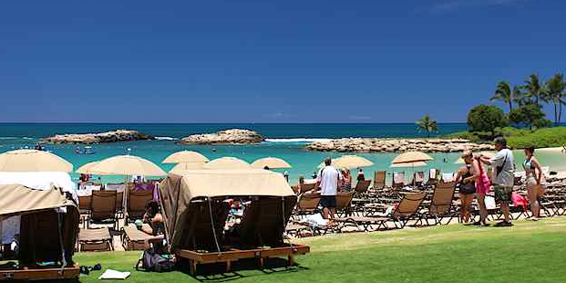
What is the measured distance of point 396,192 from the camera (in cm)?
2007

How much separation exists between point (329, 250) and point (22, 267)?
4.60 metres

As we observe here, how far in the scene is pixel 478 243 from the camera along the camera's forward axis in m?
9.29

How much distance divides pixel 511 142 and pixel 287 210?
196 feet

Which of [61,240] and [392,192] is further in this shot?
[392,192]

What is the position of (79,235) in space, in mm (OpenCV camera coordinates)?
(-4049, 1894, 12083)

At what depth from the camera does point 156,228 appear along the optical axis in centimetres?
890

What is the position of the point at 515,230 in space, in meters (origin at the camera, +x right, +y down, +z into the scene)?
(4.26, 1.63, 10.46)

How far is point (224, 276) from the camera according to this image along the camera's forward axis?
7.97 metres

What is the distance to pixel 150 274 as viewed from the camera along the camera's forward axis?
27.0 feet

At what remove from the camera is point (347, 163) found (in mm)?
21024

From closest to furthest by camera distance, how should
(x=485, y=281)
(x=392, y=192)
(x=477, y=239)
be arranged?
(x=485, y=281) < (x=477, y=239) < (x=392, y=192)

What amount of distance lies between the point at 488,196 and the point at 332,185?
3.92m

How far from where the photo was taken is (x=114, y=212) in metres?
14.9

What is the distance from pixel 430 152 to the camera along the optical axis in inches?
2651

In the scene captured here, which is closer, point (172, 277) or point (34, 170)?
point (172, 277)

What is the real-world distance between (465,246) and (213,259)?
394 centimetres

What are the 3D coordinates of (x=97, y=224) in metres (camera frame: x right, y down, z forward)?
(-4.77, 2.13, 15.53)

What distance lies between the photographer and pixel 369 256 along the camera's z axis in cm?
886

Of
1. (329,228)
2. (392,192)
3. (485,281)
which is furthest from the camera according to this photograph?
(392,192)

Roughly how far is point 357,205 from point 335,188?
105 inches

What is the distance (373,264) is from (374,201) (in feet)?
31.5

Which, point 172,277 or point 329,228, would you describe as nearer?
point 172,277
